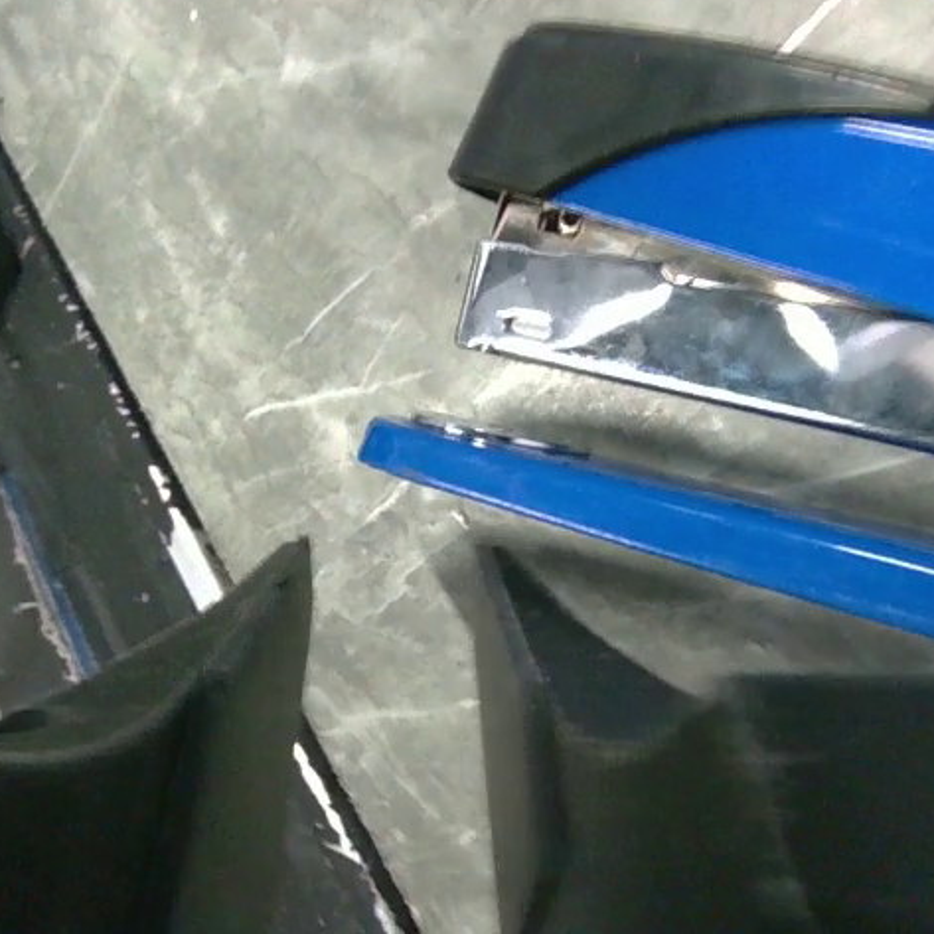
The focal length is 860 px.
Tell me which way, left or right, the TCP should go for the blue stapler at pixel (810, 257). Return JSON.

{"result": "right"}

